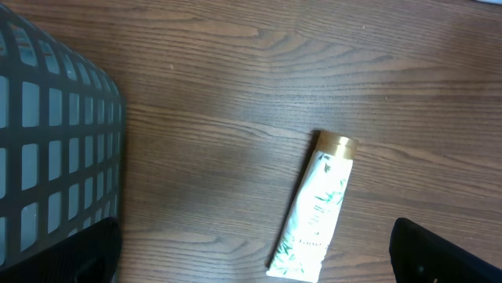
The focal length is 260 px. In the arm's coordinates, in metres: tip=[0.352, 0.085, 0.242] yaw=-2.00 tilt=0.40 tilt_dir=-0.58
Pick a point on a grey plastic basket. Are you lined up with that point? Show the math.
Grey plastic basket: at (63, 103)
Spot straight below the gripper: (239, 156)
Gap right in the picture: about -0.127 m
Gap up in the picture: about 0.055 m
Picture right, in the arm's axes = (cos(yaw), sin(yaw)) = (cos(-2.00), sin(-2.00)) = (-0.416, -0.909)
Picture up, in the arm's axes = (-sin(yaw), cos(yaw)) = (0.909, -0.416)
Move = gap right * picture right + gap up * picture up = -0.127 * (-0.416, -0.909) + 0.055 * (0.909, -0.416) = (0.103, 0.093) m
New position = tip + move = (0.352, 0.085) + (0.103, 0.093) = (0.455, 0.178) m
Distance to move = sqrt(0.103^2 + 0.093^2) = 0.139 m
Lined up (within 0.02 m)? 0.139 >= 0.02, so no
